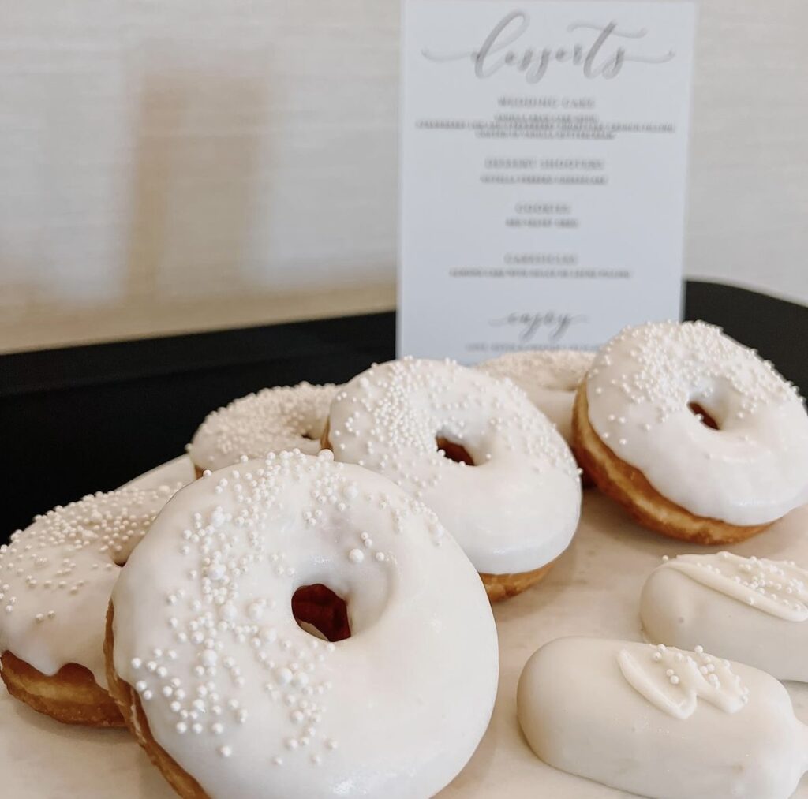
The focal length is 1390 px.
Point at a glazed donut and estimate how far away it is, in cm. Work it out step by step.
Location: (283, 674)
Opposite edges: (112, 597), (494, 677)
Span in the image = √((494 - 112)² + (677 - 597)²) = 390 px
True span ≈ 8.7 cm
Distance from the camera = focal length · true span / span in the image = 1390 · 8.7 / 390 = 31.0 cm
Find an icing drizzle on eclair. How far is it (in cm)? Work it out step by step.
Location: (683, 679)
Opposite edges: (619, 665), (748, 694)
Span in the image = √((748 - 619)² + (694 - 665)²) = 132 px
True span ≈ 3.1 cm
Distance from the camera = focal length · true span / span in the image = 1390 · 3.1 / 132 = 32.6 cm
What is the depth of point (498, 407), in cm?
40.9
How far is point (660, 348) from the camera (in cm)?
43.3
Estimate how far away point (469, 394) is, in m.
0.410
